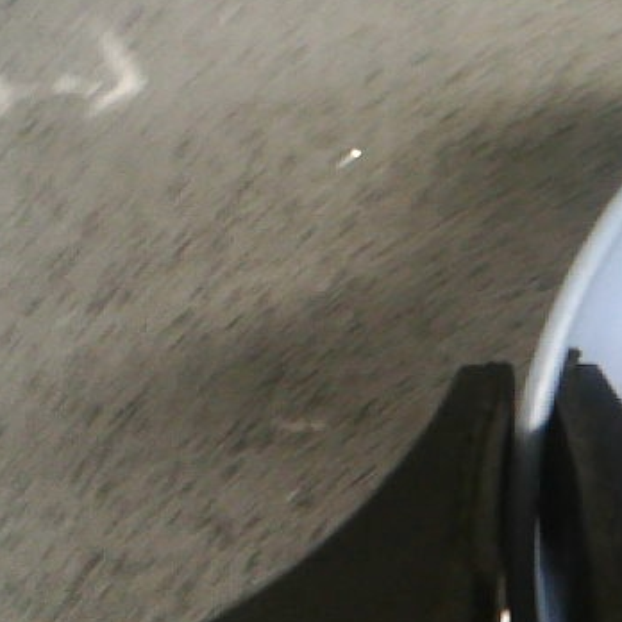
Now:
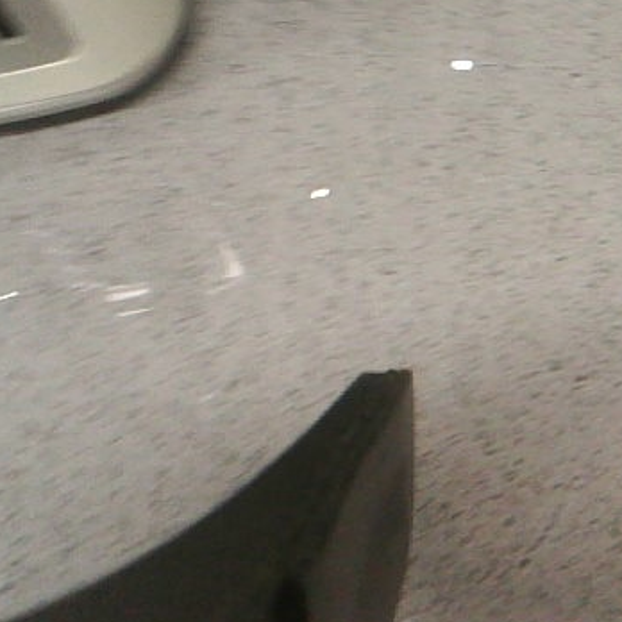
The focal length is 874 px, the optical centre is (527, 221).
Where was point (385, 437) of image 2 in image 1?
on the gripper
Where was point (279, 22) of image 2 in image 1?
out of view
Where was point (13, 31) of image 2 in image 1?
out of view
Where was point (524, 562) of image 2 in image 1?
hidden
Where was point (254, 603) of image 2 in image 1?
on the gripper
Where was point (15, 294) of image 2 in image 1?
out of view
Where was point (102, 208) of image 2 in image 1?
out of view
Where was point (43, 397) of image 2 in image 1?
out of view
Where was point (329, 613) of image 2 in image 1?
on the gripper
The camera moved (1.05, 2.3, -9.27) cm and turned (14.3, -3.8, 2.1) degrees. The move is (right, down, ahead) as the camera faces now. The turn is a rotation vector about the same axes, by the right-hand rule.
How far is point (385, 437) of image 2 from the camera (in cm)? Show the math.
Match in image 1: it moves with the camera, so can't triangulate
Depth ≈ 10.0 cm
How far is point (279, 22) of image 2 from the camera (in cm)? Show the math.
Match in image 1: out of view, so can't triangulate
Depth ≈ 37.6 cm
